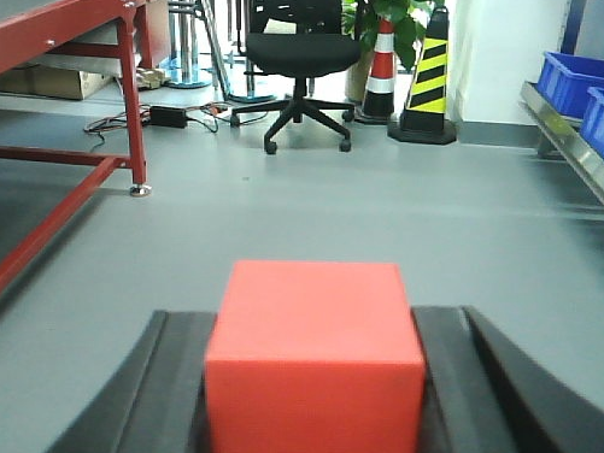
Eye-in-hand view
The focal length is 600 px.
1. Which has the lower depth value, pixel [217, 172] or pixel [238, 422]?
pixel [238, 422]
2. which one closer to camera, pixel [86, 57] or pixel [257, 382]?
pixel [257, 382]
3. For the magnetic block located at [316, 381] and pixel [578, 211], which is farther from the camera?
pixel [578, 211]
